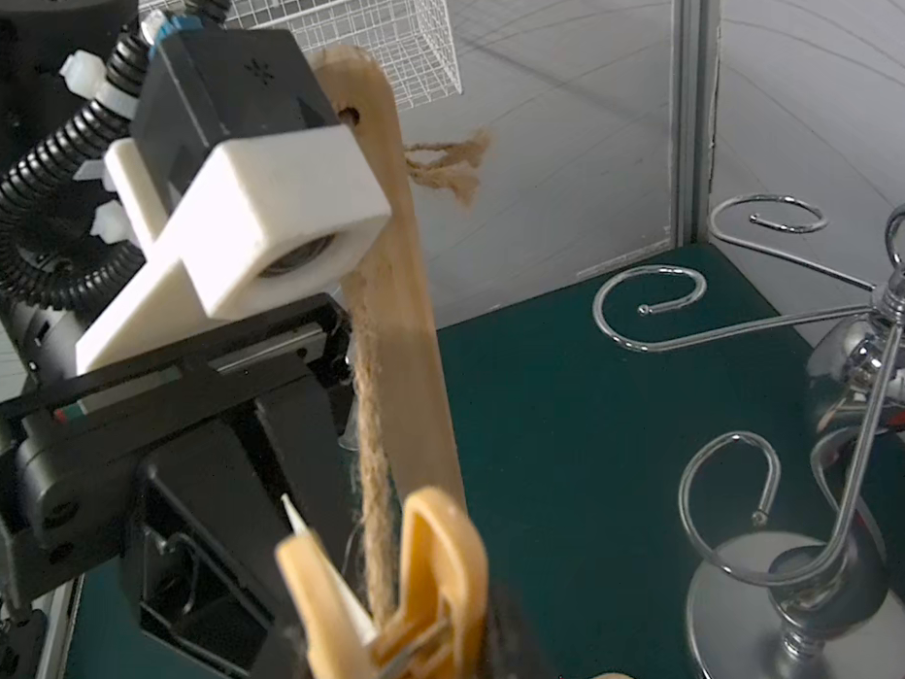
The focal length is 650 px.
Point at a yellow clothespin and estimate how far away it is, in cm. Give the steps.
Position in the image: (397, 676)
Endpoints: (308, 664), (485, 610)
Apparent span = sqrt((485 - 308)^2 + (664 - 610)^2) = 185 px
Real span ≈ 2.1 cm
Depth = focal length * real span / apparent span = 650 * 2.1 / 185 = 7.4 cm
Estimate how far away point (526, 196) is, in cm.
71.4
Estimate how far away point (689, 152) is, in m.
0.707
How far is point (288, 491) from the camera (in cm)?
15.6
